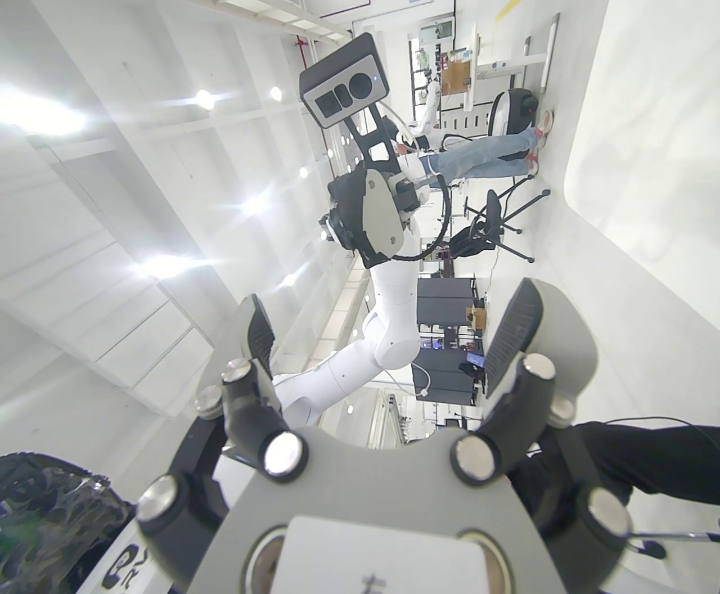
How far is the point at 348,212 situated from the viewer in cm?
15.6

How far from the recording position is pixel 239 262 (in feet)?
12.905

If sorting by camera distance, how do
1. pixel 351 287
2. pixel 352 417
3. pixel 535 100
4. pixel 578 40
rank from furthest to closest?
pixel 351 287, pixel 352 417, pixel 535 100, pixel 578 40

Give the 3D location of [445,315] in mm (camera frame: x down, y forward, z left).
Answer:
(683, 4579, -1160)

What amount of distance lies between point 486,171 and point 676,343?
178.1 cm

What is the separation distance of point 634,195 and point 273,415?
1.277 feet

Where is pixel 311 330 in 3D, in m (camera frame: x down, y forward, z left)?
(1.111, 5.291, 1.469)

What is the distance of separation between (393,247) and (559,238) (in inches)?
87.76

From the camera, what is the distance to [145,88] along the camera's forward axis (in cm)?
291.3

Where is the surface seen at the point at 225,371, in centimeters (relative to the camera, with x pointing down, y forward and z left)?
(3.0, 8.0, 5.0)

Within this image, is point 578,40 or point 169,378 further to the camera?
point 169,378

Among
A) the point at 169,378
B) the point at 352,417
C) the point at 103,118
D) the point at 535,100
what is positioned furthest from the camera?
the point at 352,417

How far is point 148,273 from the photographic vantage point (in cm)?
303.3

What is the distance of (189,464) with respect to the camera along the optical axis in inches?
2.49

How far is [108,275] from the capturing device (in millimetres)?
2744

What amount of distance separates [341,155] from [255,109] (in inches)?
82.83

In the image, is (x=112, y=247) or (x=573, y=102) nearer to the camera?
(x=573, y=102)

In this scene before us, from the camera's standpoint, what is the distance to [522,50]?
2.463m

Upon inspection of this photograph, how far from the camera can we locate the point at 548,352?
2.93 inches

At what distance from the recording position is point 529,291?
0.088 m

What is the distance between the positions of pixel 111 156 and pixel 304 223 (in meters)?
2.741

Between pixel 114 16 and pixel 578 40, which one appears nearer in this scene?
pixel 578 40

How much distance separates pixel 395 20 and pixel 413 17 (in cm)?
38.7
